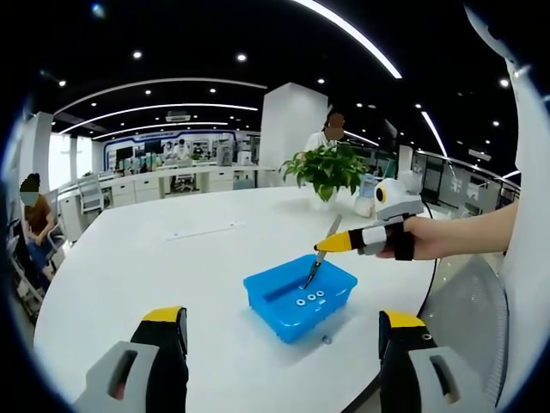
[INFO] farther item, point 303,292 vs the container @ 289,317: Point 303,292
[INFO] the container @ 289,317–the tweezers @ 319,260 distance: 4.4 inches
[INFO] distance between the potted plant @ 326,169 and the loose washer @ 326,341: 25.0 inches
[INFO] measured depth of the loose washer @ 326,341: 9.0 inches
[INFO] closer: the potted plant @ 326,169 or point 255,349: Point 255,349
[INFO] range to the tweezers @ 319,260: 9.9 inches
